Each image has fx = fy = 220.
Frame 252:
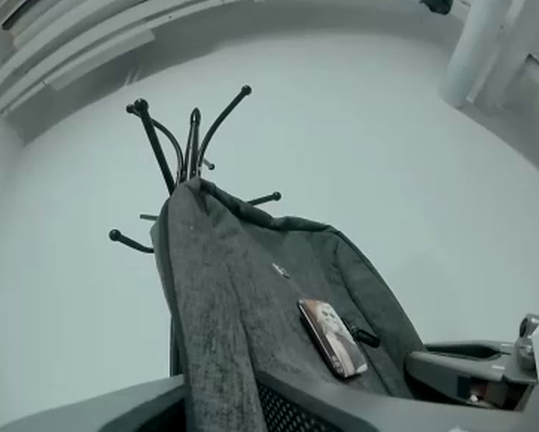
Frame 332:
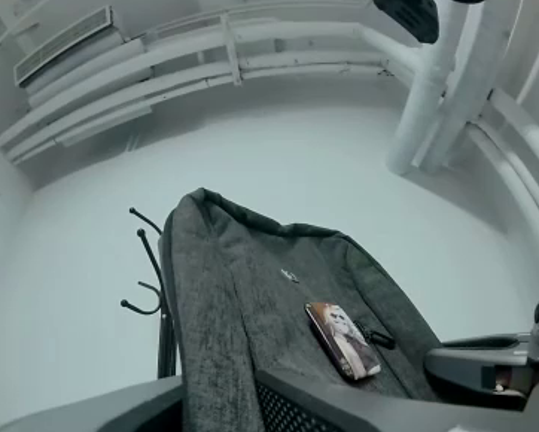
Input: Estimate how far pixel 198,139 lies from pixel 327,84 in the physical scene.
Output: 123 centimetres
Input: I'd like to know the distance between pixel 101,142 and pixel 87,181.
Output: 53 centimetres
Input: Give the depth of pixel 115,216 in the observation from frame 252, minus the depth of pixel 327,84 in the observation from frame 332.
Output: -116 centimetres
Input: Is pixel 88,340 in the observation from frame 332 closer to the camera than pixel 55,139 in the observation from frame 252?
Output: yep
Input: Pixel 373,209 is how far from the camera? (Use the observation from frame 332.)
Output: 106 centimetres
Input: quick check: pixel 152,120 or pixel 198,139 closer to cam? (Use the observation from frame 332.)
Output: pixel 198,139
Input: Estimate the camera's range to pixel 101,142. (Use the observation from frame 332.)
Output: 170 centimetres
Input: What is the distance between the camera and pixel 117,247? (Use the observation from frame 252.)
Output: 67 centimetres
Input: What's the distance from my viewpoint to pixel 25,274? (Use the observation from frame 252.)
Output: 66 centimetres
